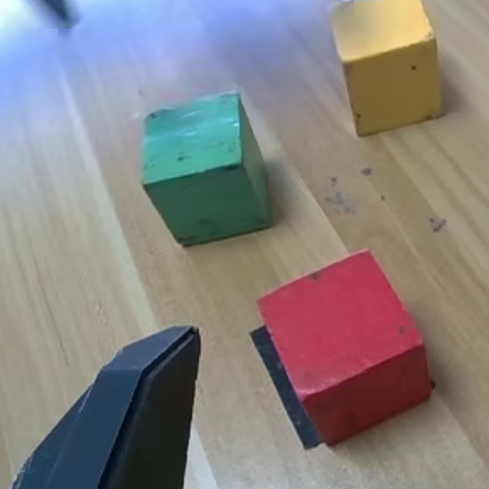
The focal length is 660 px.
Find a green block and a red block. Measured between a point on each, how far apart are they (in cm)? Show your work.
Green block: pixel (204, 174), depth ~ 25.8 cm
Red block: pixel (348, 341), depth ~ 20.3 cm
Gap across the image ~ 8.3 cm
Depth gap = 25.8 - 20.3 = 5.5 cm
Distance = sqrt(gap across the image**2 + depth gap**2) = sqrt(8.3**2 + 5.5**2) = 10.0 cm
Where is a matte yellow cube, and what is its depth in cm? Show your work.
Pixel: (385, 39)
Edges: (343, 71), (435, 49)
Span in the image = sqrt((435 - 343)**2 + (71 - 49)**2) = 95 px
Physical span ~ 3.9 cm
Distance = focal length * physical span / span in the image = 660 * 3.9 / 95 = 27.1 cm
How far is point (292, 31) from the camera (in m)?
0.36
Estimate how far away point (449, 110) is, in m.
0.30
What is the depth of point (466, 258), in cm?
25.7
